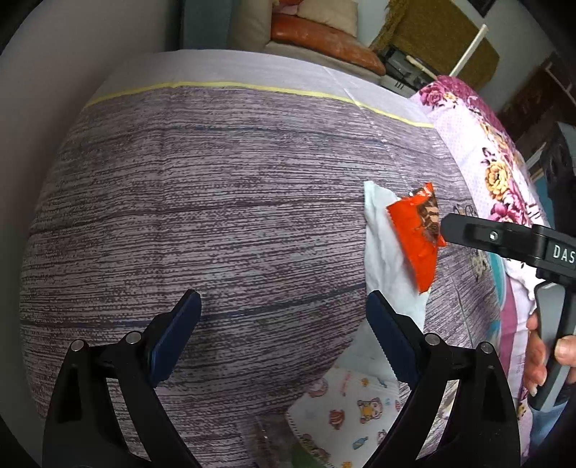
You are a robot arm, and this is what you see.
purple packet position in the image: not in this picture
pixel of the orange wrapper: 418,234
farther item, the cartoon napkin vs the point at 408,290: point at 408,290
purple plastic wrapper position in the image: purple plastic wrapper not visible
